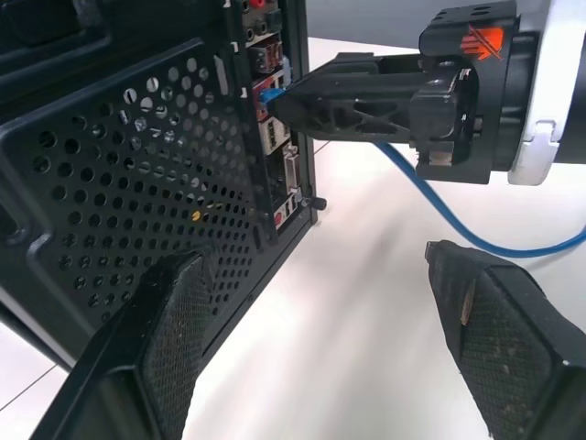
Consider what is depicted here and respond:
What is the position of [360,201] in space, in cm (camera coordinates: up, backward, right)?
(1.8, -31.3, 5.8)

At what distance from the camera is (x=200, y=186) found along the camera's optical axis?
165mm

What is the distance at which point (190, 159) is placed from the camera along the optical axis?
155 mm

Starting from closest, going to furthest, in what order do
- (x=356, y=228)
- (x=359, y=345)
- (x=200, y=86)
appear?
(x=200, y=86) → (x=359, y=345) → (x=356, y=228)

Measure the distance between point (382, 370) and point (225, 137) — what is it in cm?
15.3

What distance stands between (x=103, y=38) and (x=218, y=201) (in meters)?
0.09

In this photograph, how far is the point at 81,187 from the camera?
0.11 meters

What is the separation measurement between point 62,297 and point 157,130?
0.07 metres

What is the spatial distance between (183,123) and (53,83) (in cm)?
5.1

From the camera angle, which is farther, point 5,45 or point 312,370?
point 312,370

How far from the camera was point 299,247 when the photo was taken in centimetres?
28.1

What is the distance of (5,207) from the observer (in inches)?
3.86

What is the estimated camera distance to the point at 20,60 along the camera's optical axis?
0.299 feet

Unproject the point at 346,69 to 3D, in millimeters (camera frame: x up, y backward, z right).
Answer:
(67, -157, 23)

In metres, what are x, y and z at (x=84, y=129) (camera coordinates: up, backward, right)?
(0.028, -0.110, -0.064)

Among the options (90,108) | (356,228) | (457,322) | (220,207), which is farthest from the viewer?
(356,228)

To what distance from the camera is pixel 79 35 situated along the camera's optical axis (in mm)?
101

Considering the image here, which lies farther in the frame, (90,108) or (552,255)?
(552,255)

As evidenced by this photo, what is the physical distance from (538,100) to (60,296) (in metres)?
0.17

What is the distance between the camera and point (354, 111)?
0.14 m

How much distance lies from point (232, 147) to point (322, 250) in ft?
0.42

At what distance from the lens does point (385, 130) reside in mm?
143

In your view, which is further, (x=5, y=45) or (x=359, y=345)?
(x=359, y=345)
